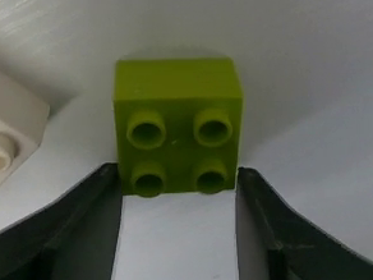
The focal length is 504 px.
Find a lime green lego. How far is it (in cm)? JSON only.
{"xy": [176, 110], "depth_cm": 12.5}
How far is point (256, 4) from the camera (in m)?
0.130
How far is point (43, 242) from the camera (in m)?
0.088
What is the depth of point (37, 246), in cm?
8.6
